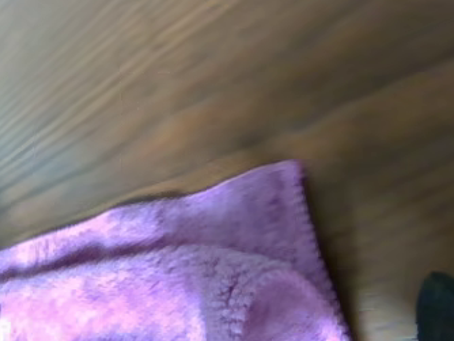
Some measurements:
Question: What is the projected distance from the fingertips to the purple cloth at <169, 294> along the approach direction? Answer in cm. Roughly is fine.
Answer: about 5 centimetres

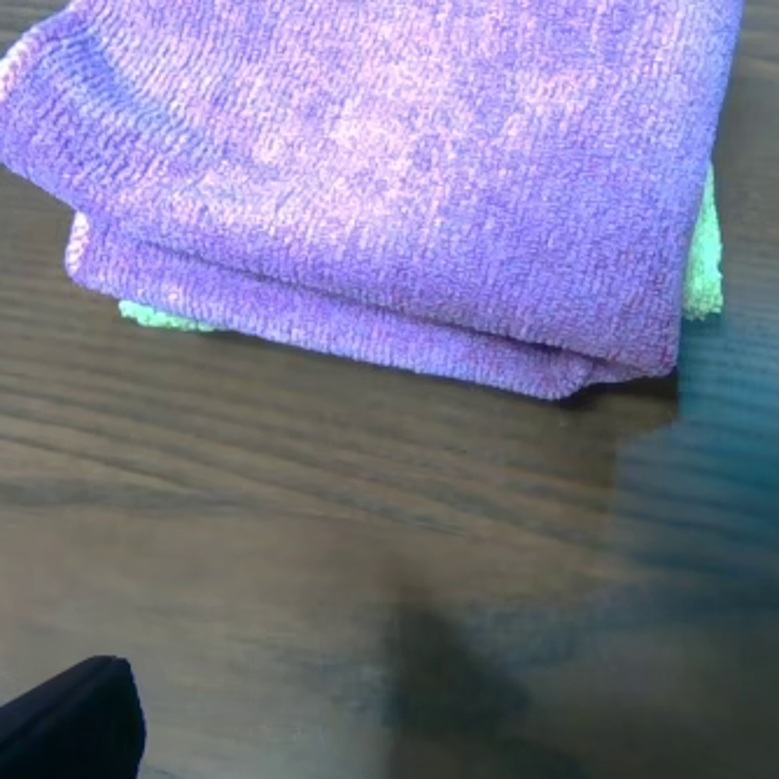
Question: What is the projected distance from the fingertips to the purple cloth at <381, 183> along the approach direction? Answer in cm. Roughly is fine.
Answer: about 9 centimetres

